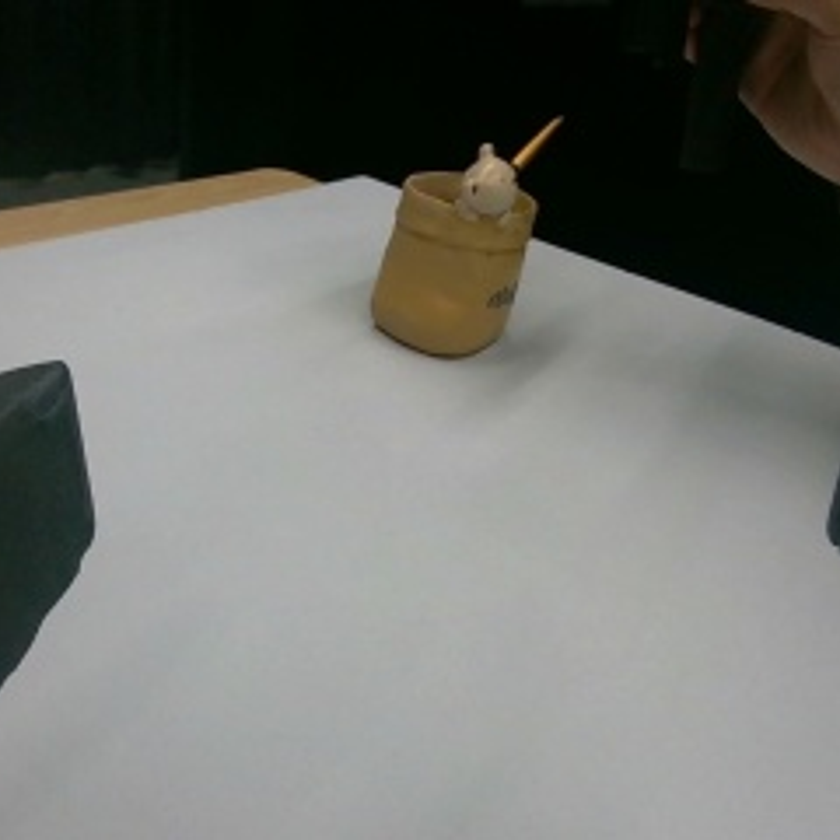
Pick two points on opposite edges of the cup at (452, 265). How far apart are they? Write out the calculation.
Real size ≈ 7.1 cm
Edge pixels: (385, 246), (516, 284)
Apparent size = sqrt((516 - 385)^2 + (284 - 246)^2) = 136 px
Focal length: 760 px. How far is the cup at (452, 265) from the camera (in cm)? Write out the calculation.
Depth = focal length * real size / apparent size = 760 * 7.1 / 136 = 39.7 cm
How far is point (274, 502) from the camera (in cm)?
28.0
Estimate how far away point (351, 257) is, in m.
0.51
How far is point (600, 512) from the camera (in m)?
0.31
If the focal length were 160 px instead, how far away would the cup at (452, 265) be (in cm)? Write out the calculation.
Depth = focal length * real size / apparent size = 160 * 7.1 / 136 = 8.4 cm
